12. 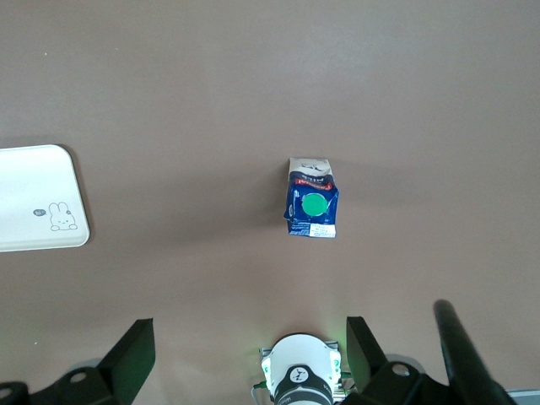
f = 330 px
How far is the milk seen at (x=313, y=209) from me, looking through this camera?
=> about 465 millimetres
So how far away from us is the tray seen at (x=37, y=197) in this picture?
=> about 678 millimetres
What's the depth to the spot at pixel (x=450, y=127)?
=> about 618 millimetres
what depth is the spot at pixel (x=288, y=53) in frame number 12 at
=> about 589 millimetres
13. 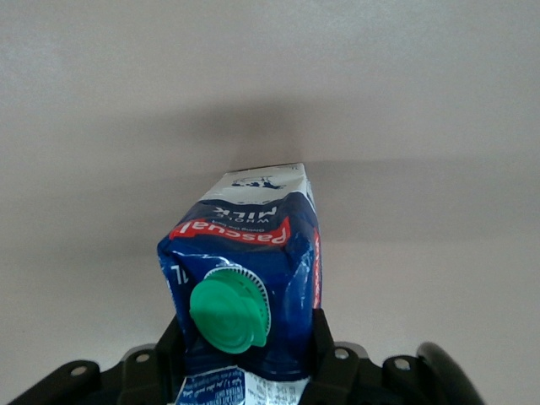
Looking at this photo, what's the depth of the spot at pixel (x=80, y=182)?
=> about 328 millimetres
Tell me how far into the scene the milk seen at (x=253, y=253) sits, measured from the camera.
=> about 110 millimetres
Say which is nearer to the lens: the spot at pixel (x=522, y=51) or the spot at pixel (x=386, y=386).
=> the spot at pixel (x=386, y=386)
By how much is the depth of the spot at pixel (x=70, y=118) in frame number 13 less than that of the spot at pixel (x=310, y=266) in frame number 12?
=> 417 millimetres
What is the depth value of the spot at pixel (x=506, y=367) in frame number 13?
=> about 383 millimetres
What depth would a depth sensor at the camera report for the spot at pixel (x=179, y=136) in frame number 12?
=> about 641 millimetres
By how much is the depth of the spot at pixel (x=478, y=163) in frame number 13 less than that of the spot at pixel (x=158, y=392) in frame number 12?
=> 557 millimetres
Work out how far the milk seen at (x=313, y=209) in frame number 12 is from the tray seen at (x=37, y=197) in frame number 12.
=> about 591 millimetres
